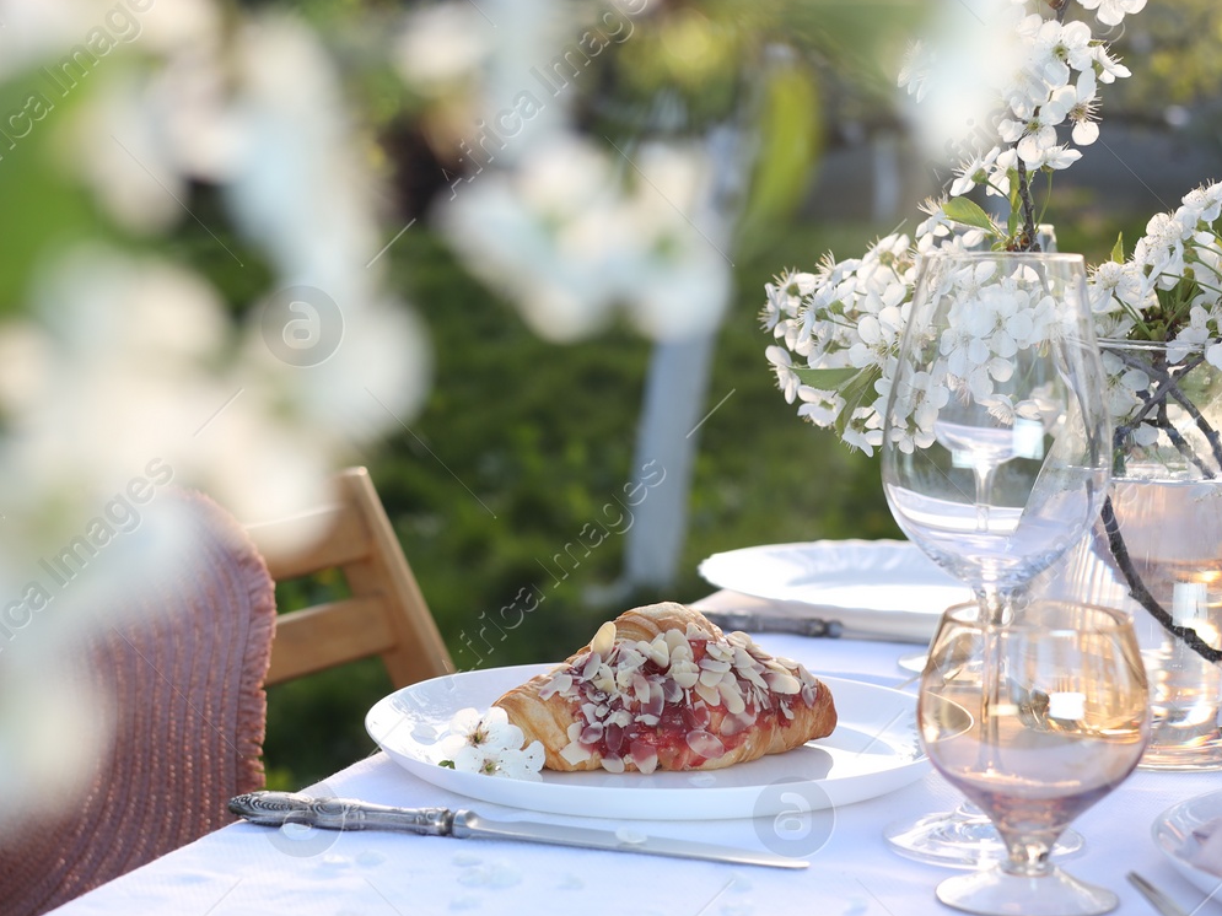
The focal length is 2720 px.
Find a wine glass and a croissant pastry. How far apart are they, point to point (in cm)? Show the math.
Wine glass: pixel (996, 447), depth ~ 97.3 cm
Croissant pastry: pixel (669, 700), depth ~ 105.5 cm
Difference in the image plane ~ 14.7 cm
Depth difference = 105.5 - 97.3 = 8.2 cm
Total distance = sqrt(difference in the image plane**2 + depth difference**2) = sqrt(14.7**2 + 8.2**2) = 16.8 cm
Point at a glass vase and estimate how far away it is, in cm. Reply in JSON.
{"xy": [1194, 553], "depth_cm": 110.6}
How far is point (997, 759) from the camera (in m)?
0.914
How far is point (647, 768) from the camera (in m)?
1.041
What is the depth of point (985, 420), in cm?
96.9
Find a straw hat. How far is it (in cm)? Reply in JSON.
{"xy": [44, 860], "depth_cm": 139.1}
